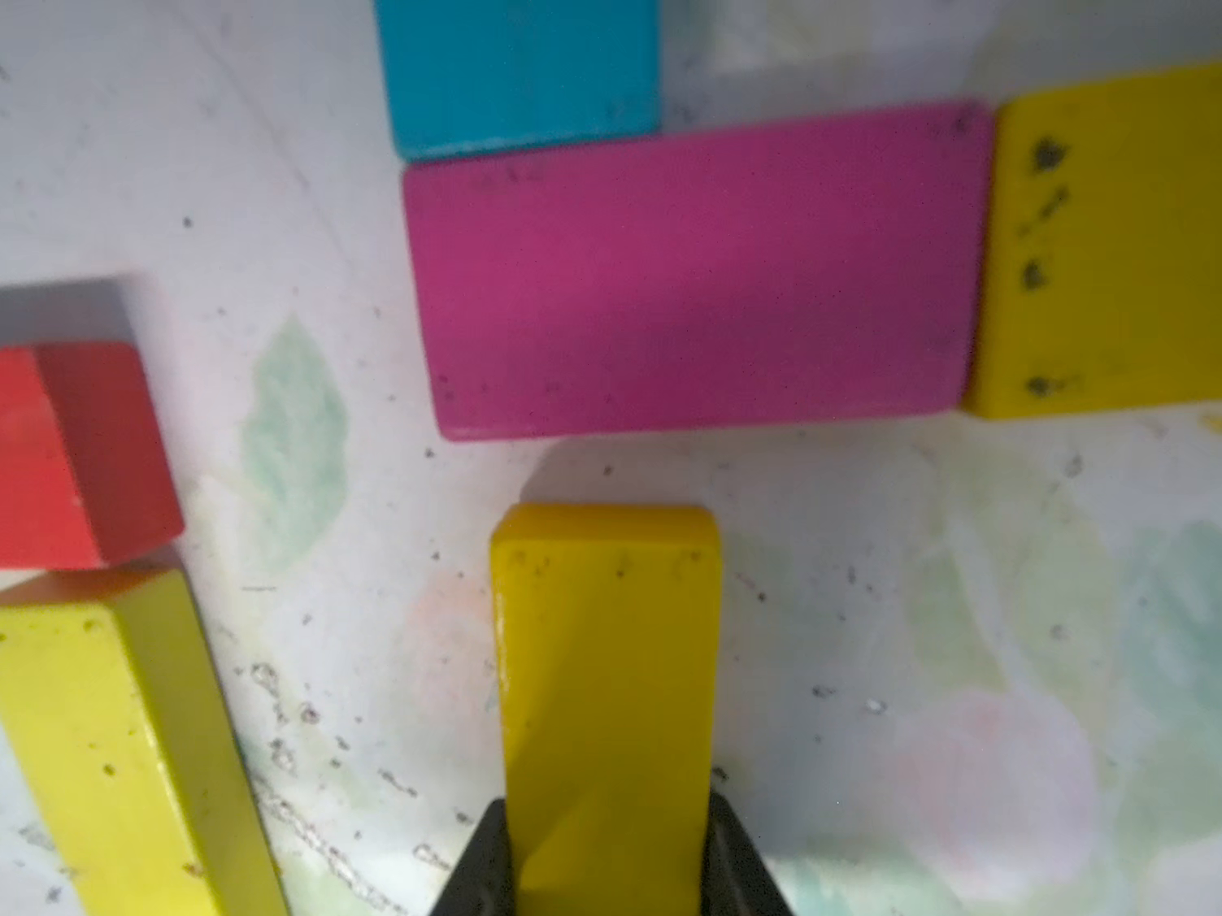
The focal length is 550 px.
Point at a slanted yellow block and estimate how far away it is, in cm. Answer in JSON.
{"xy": [604, 577], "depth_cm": 6.7}
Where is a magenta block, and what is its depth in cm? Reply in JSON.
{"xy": [740, 275], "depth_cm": 5.9}
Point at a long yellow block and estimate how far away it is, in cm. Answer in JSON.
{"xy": [89, 648], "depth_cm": 8.4}
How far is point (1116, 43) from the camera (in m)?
0.061
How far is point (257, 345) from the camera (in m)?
0.081
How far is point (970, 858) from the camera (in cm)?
9.0
